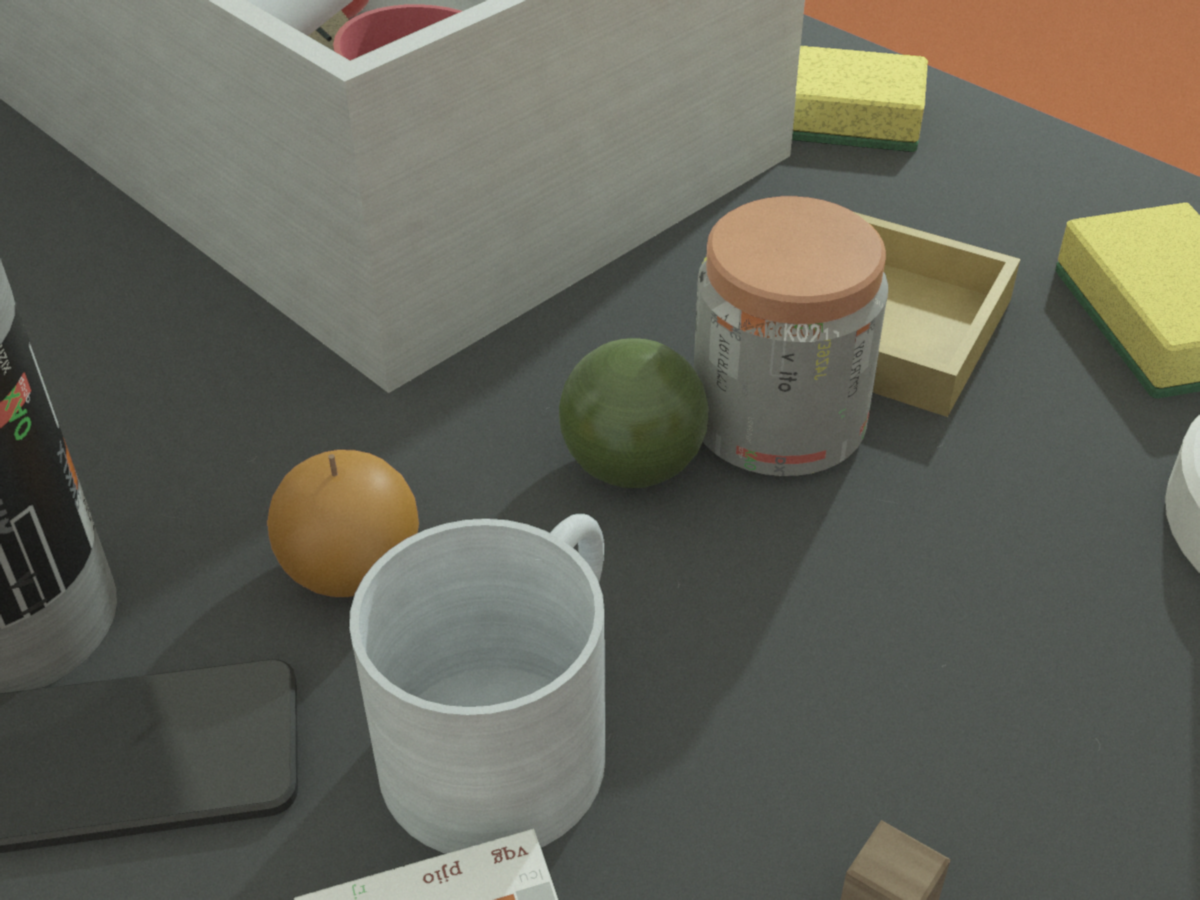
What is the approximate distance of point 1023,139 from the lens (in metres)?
0.88

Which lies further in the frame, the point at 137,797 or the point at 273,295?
the point at 273,295

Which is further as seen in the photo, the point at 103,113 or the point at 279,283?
the point at 103,113

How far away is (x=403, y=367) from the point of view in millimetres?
721

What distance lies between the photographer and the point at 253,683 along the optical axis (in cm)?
58.6

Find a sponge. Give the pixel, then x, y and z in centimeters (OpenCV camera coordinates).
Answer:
(859,99), at (15.1, -20.3, 85.9)

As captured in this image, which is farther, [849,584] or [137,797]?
[849,584]

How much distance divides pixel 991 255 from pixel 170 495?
0.42m

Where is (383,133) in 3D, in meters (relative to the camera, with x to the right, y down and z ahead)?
(-0.093, -0.136, 0.635)

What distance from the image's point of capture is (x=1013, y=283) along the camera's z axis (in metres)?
0.76

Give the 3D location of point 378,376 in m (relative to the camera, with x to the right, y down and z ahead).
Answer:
(-0.108, -0.036, 0.722)

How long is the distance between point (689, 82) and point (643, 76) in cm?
3.8

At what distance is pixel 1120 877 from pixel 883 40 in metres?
2.52

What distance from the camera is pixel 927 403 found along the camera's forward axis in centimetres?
70.9

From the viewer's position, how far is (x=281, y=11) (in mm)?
788

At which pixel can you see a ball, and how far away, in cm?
(633,413), 62.8 cm

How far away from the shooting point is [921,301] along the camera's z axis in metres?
0.77

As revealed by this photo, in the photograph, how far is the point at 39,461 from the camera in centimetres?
54.4

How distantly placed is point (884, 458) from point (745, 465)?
0.222ft
